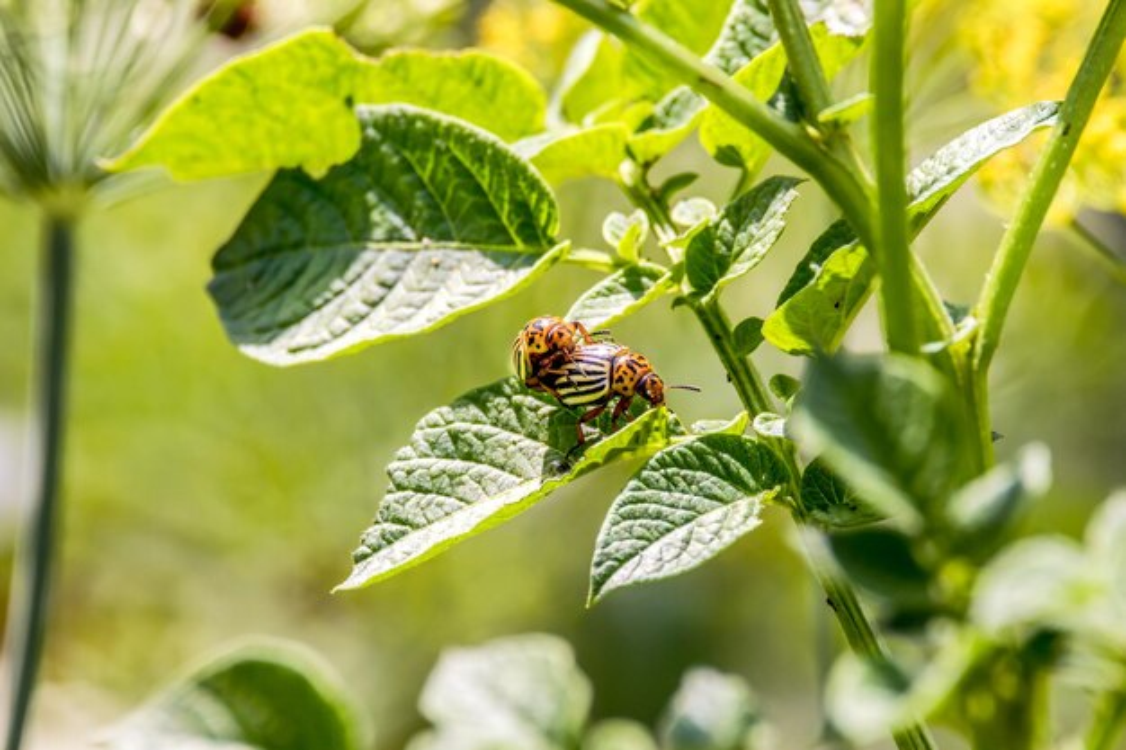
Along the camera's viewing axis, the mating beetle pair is 20.5cm out.
